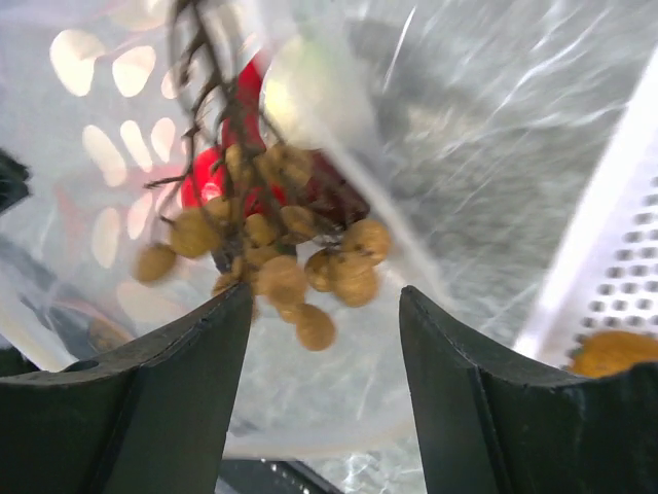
Operator: How far would I have to move to get from the spot at pixel x=637, y=25 to the spot at pixel x=443, y=322 in a straight line, in inches? Answer in a sentence.
Robot: The spot at pixel x=637, y=25 and the spot at pixel x=443, y=322 sit about 9.7 inches from each other.
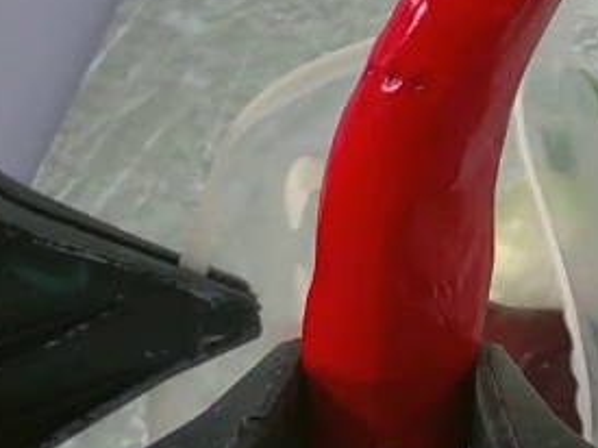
Operator: How far would I have to move to get from the spot at pixel x=368, y=114 to the spot at pixel x=420, y=157 in a straight line, in inches? Answer in a sentence.
Robot: The spot at pixel x=368, y=114 and the spot at pixel x=420, y=157 sit about 0.3 inches from each other.
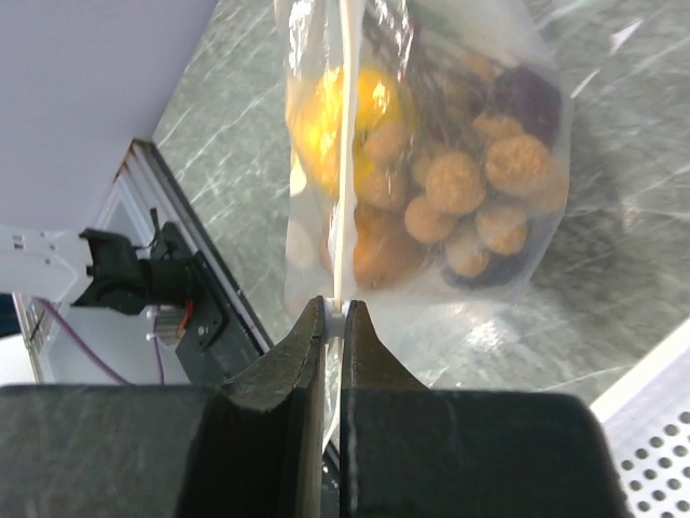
Operator: How far would I have to move to get from the spot at pixel x=230, y=289 to the spot at pixel x=21, y=96 in a straight line, in inches? Answer in a sentence.
Robot: The spot at pixel x=230, y=289 and the spot at pixel x=21, y=96 sit about 15.9 inches from each other.
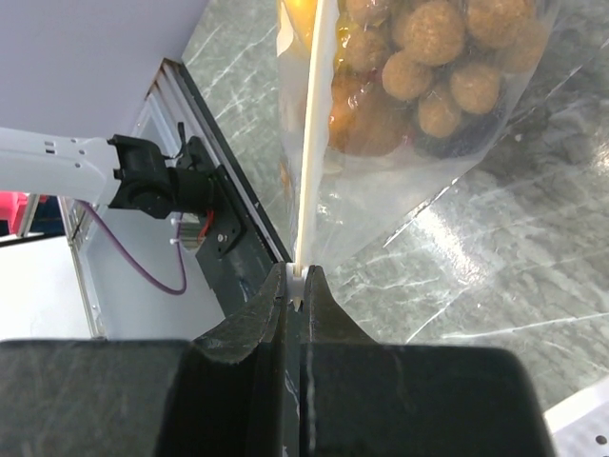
Operator: How far would I have to move to get from the spot at pixel x=592, y=195 to the spot at pixel x=525, y=306 in a straight line, in inches? Answer in a sentence.
Robot: The spot at pixel x=592, y=195 and the spot at pixel x=525, y=306 sit about 3.6 inches from each other.
